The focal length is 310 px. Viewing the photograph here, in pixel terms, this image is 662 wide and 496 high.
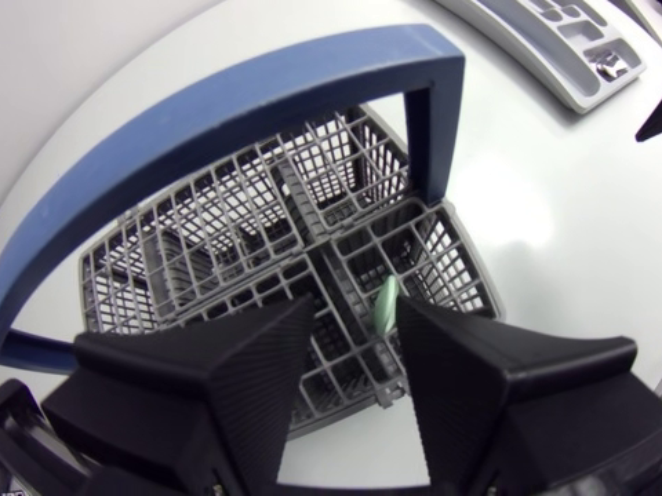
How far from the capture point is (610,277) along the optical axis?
0.214m

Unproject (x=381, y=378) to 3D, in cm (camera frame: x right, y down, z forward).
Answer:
(2.1, 5.7, 12.6)

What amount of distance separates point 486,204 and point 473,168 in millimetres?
38

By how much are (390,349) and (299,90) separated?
0.107 metres

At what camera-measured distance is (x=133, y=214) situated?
0.164 m

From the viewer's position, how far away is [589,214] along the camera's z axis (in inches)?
9.22

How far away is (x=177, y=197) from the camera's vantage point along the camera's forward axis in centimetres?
16.4

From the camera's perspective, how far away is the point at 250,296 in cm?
14.2

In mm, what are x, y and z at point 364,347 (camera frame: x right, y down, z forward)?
(14, 43, 127)

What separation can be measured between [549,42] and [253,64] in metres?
0.447

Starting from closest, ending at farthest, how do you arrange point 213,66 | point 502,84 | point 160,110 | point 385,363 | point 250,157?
point 160,110, point 385,363, point 250,157, point 502,84, point 213,66

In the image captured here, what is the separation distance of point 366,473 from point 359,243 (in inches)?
7.95

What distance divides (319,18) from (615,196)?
457 millimetres

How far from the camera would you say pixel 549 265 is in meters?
0.231

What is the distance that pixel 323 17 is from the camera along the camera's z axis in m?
0.367

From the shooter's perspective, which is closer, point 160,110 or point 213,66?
point 160,110

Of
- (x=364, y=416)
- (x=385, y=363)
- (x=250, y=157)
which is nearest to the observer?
(x=385, y=363)

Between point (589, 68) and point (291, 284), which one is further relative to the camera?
point (589, 68)

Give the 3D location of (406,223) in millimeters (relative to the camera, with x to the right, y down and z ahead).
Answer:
(34, -11, 138)

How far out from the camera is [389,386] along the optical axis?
0.121 m

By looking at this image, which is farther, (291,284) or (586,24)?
(586,24)

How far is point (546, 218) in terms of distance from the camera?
0.795ft

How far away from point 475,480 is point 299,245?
11.5cm
